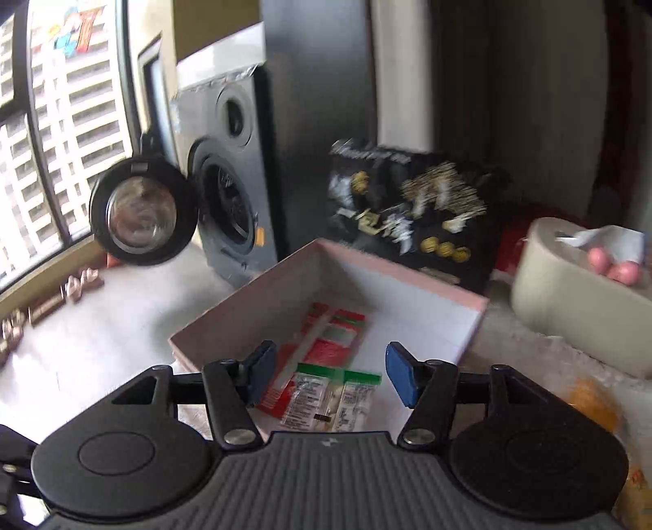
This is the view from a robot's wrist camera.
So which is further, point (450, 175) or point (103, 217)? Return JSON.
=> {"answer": "point (103, 217)"}
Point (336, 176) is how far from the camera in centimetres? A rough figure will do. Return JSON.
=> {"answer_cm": 40}
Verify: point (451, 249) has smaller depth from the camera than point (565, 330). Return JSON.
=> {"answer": false}
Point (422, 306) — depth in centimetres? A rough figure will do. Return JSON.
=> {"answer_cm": 29}
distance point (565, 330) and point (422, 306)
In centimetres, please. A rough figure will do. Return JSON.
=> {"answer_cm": 17}
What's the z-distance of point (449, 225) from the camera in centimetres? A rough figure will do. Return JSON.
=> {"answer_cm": 33}
